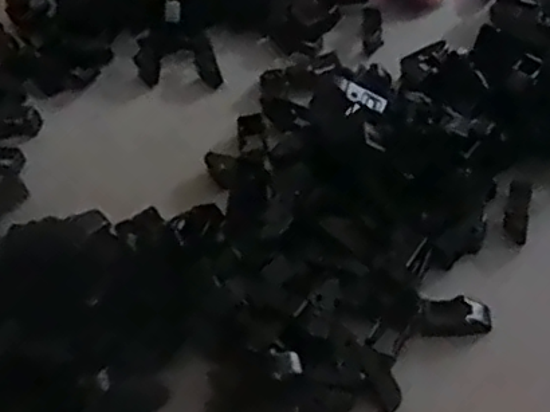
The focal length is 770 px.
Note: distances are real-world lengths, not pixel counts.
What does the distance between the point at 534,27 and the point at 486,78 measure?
3.29 inches

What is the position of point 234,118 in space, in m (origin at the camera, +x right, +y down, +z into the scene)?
(-0.034, -0.076, 0.689)

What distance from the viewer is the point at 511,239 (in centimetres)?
57.2

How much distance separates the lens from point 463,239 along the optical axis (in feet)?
1.857

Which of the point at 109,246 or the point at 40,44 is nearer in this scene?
the point at 109,246

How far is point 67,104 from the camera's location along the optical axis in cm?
73.2

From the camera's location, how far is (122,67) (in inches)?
29.61

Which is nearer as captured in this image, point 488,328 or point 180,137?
point 488,328

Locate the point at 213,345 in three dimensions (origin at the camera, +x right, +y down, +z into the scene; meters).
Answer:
(-0.039, 0.094, 0.544)

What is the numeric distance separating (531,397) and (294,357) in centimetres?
16.2

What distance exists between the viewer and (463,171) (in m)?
0.573

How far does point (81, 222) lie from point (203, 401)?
17.6cm

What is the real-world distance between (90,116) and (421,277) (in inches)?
13.59

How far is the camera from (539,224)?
0.576m

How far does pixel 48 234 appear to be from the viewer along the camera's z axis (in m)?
0.605

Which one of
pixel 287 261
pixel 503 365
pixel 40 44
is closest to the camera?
pixel 503 365

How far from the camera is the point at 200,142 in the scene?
689mm

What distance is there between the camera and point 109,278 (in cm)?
57.6

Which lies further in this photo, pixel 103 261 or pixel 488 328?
pixel 103 261

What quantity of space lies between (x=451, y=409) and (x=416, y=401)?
0.078 ft

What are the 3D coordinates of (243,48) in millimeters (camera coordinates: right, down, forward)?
(-29, -151, 754)

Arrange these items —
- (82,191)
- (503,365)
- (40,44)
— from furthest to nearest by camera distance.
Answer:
(40,44) > (82,191) > (503,365)

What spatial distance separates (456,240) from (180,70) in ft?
1.044
